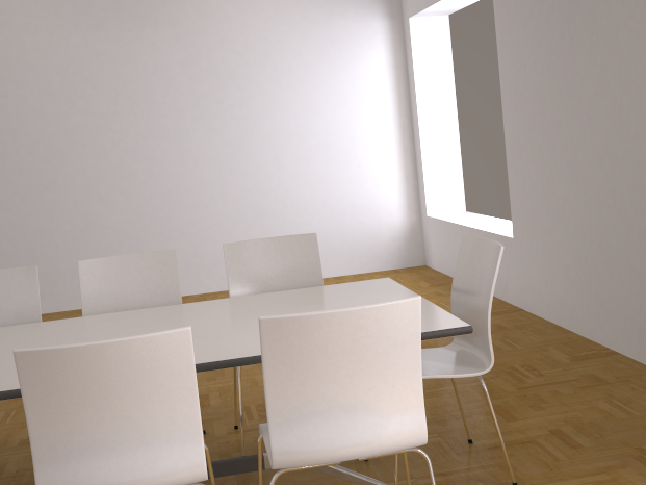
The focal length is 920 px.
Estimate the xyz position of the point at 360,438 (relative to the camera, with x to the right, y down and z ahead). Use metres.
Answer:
(0.11, 0.57, 2.73)

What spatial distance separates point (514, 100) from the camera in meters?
6.41

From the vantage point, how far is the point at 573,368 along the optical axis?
16.7ft

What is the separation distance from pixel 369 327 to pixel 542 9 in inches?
149

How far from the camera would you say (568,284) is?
590 centimetres

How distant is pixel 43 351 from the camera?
249cm

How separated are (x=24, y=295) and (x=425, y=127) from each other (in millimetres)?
5319

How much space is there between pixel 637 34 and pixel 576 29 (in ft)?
2.30

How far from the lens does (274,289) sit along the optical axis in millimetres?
4613

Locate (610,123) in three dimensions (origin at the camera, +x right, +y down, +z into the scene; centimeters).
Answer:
(159, -66, 506)

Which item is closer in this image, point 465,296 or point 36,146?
point 465,296

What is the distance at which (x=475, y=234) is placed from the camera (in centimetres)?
763

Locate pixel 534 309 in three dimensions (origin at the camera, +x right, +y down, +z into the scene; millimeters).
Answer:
(1501, 475, 6547)

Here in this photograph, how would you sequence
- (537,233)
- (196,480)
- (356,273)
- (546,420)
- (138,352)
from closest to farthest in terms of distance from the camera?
(138,352), (196,480), (546,420), (537,233), (356,273)

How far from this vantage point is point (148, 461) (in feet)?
8.65

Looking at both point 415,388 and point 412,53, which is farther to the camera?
point 412,53

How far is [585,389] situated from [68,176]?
5627 mm

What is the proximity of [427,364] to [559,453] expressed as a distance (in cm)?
72

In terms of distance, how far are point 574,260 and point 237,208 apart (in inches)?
159

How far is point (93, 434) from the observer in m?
2.60

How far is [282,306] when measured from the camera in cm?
386

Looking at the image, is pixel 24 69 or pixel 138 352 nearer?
pixel 138 352

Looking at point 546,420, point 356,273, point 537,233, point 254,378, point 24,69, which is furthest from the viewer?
point 356,273
